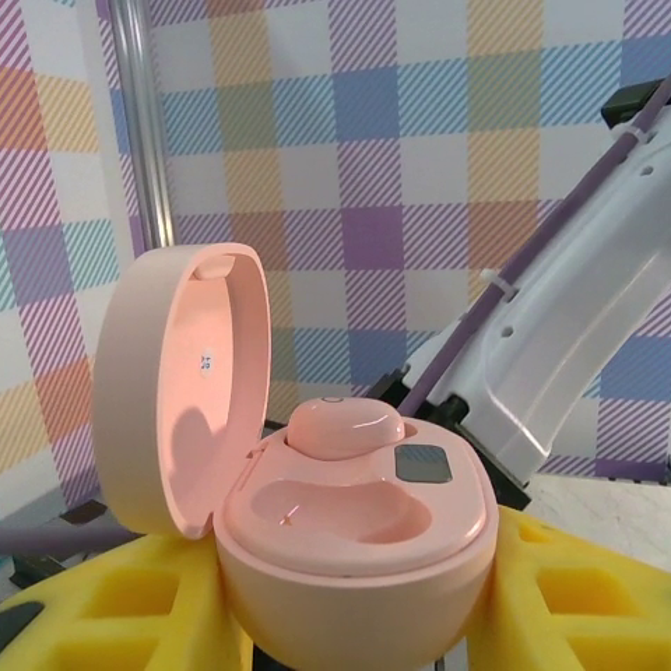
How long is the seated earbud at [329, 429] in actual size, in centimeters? 1.9 cm
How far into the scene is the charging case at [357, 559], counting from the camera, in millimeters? 60 mm
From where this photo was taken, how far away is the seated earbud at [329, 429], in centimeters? 8.9 cm
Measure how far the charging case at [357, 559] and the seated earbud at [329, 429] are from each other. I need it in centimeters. 3.1 cm
